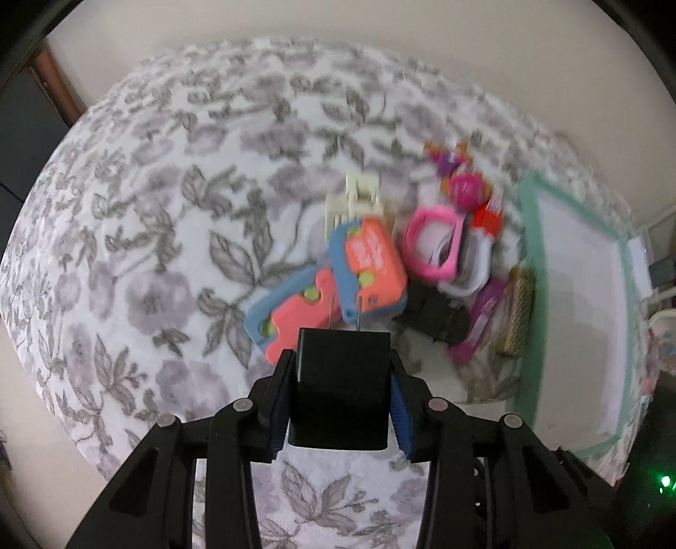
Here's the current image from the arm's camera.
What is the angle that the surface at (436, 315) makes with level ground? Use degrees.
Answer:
Around 3°.
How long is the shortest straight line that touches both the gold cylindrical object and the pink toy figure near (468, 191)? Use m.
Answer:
Around 0.06 m.
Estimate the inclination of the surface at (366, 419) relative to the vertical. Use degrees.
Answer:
Around 85°.
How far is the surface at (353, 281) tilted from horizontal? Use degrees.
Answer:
Around 24°.
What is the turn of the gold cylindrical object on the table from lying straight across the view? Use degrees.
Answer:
Around 73°.
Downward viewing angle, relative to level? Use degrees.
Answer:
Around 74°.
